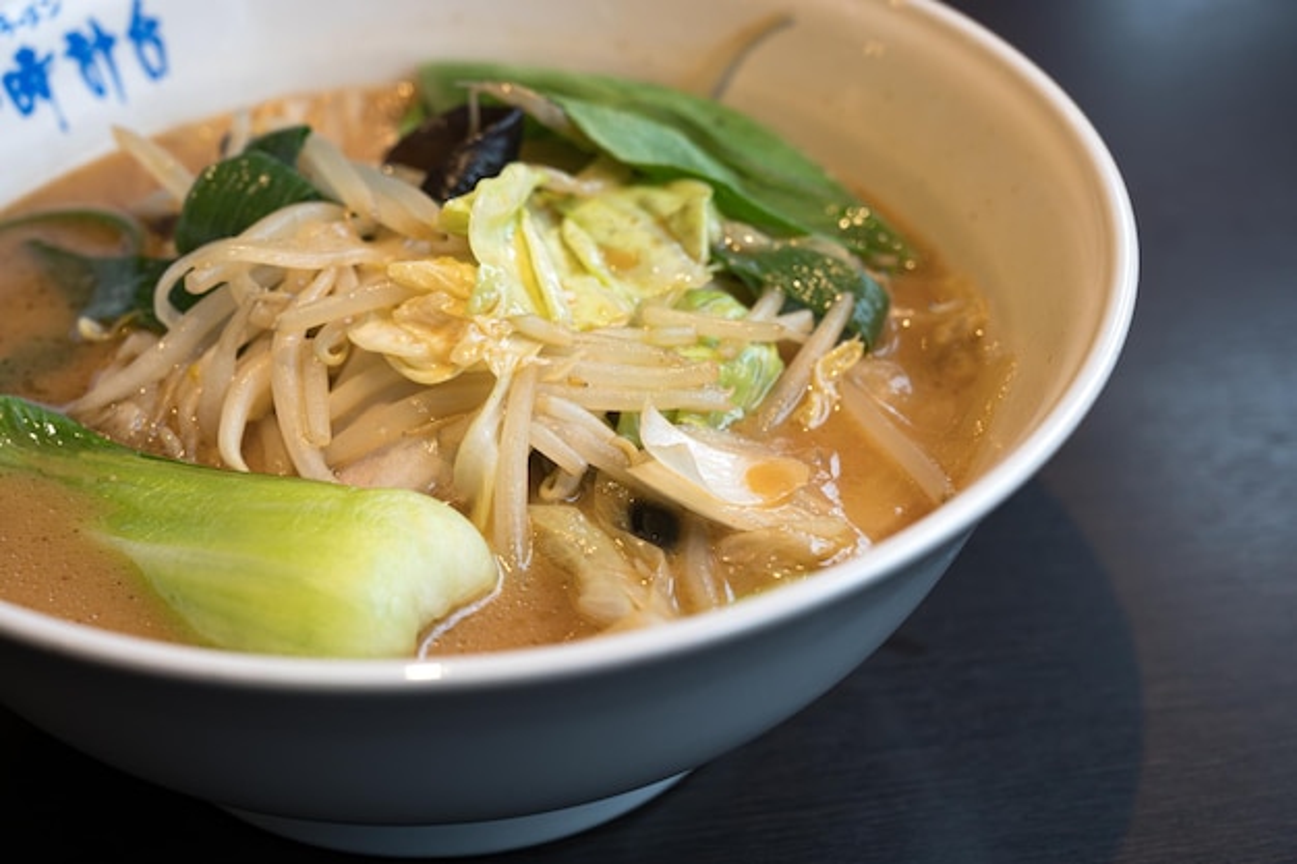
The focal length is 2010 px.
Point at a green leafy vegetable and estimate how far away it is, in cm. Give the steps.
Position in the image: (693, 150)
Edges: (431, 63), (912, 253)
Size in the image = sqrt((912 - 431)**2 + (253 - 63)**2) = 517 px
Real size ~ 10.0 cm
Distance = focal length * real size / size in the image = 2010 * 10.0 / 517 = 38.9 cm
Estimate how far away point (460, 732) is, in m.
0.263
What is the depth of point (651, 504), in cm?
32.4
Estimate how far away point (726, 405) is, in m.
0.334
